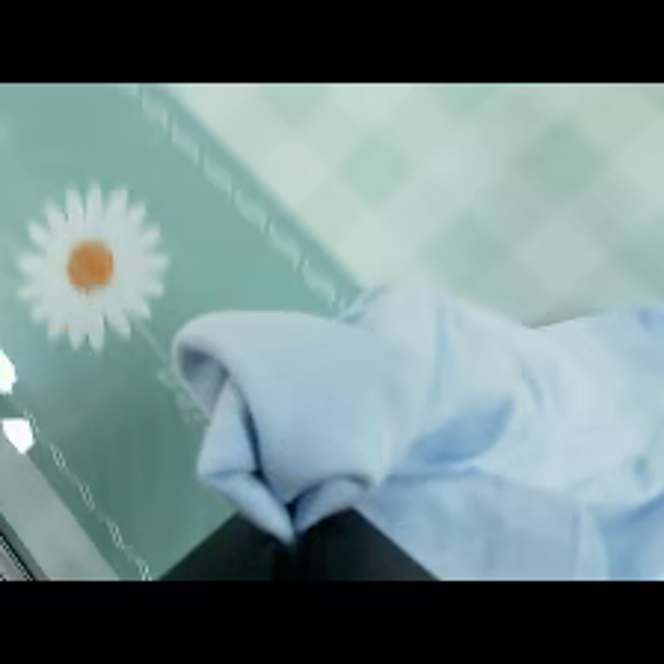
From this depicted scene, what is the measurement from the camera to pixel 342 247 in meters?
0.433

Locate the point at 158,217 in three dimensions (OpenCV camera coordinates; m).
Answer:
(-0.085, -0.100, 0.447)

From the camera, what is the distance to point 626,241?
0.391m

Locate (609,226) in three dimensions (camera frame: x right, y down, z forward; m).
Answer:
(0.186, -0.083, 0.395)

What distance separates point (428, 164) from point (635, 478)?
220mm

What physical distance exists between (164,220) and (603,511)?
1.034 feet

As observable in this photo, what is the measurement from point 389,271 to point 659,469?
18.7 cm

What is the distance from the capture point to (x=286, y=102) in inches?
17.57

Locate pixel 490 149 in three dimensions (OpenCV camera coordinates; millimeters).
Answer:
(125, -135, 418)

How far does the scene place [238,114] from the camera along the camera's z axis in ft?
1.497

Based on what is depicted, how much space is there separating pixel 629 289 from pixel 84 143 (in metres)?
0.354

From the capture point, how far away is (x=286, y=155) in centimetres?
44.8

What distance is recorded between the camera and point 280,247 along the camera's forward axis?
1.426ft

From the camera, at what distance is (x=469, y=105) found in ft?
1.396

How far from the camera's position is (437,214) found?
1.383ft

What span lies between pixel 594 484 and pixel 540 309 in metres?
0.105

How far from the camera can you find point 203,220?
441 millimetres

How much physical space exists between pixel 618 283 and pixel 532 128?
0.352ft
